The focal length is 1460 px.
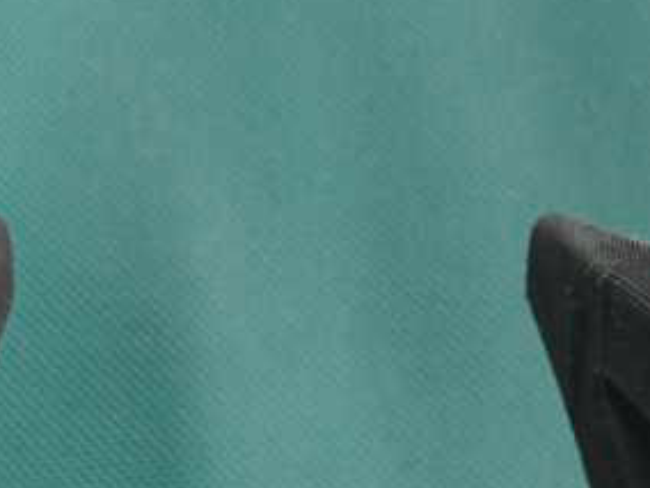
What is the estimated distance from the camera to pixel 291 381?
226 millimetres

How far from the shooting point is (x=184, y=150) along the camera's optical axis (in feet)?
0.761

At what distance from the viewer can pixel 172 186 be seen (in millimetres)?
231

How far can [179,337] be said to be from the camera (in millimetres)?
227

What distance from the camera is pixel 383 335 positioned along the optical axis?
22.8cm

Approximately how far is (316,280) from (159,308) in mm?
25

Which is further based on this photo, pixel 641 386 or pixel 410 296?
pixel 410 296

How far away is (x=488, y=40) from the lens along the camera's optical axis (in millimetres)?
235

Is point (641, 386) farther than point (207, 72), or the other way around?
point (207, 72)

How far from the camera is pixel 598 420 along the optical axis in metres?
0.145

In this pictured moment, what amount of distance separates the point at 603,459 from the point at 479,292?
87 millimetres

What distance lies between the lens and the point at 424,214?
0.231m

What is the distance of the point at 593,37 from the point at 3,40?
95 mm

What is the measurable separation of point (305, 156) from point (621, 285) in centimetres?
10.4

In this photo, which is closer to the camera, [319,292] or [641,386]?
[641,386]

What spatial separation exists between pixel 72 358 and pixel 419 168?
0.062 meters

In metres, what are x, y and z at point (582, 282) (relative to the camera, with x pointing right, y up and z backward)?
(0.025, -0.004, -0.145)

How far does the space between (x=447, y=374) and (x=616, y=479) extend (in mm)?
88

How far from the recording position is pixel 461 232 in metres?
0.230

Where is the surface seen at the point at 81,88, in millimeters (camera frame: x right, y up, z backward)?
(-39, 25, -233)

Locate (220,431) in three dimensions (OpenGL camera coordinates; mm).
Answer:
(-16, -29, -225)
